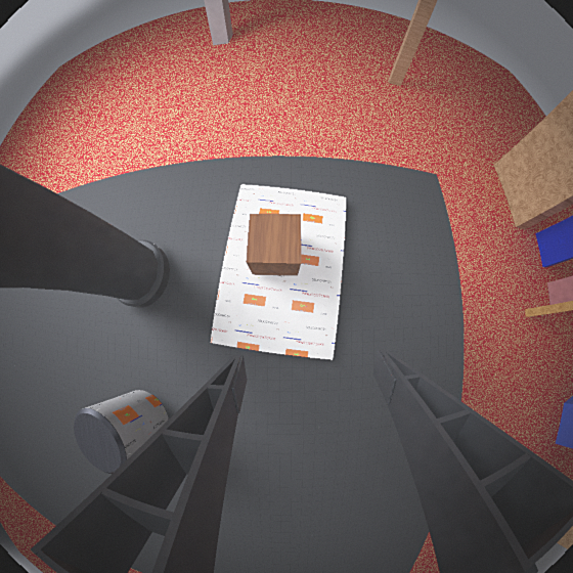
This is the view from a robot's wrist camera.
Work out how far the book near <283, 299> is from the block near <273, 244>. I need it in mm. 72
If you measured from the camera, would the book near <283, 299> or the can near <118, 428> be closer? can
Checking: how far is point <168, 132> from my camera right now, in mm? 1051
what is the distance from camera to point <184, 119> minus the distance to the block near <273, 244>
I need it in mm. 839
